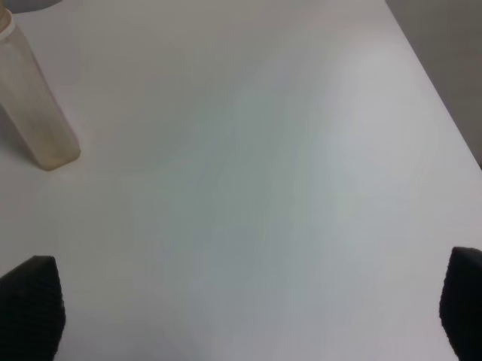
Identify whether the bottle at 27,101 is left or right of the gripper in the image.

Left, as far as I can tell.

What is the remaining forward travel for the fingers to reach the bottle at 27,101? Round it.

About 34 cm, forward only.

